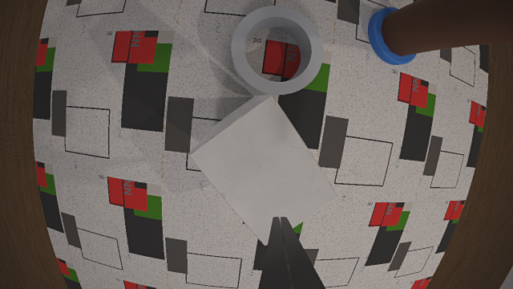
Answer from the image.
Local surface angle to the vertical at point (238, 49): 90°
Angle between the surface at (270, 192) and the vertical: 90°
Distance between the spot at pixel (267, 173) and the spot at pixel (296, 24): 18.4 cm
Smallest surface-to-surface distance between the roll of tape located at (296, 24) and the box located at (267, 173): 0.7 cm
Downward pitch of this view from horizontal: 78°
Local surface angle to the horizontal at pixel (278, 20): 89°
